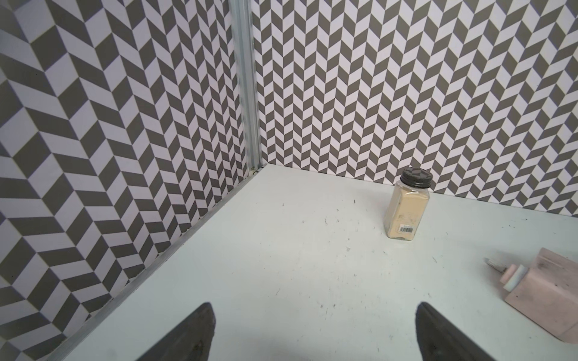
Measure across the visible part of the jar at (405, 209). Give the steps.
Physical span: about 11.2 cm
Opposite edges: (396, 238), (419, 168)
Span in pixels = sqrt((419 - 396)^2 + (238 - 168)^2) = 74 px
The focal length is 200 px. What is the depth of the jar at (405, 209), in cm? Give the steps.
Distance = focal length * physical span / span in pixels = 200 * 11.2 / 74 = 30.3 cm
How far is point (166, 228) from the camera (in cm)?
34.2
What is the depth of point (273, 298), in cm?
24.5
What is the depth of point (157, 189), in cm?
31.4
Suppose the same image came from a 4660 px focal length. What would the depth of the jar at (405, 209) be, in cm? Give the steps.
Distance = focal length * physical span / span in pixels = 4660 * 11.2 / 74 = 705.3 cm
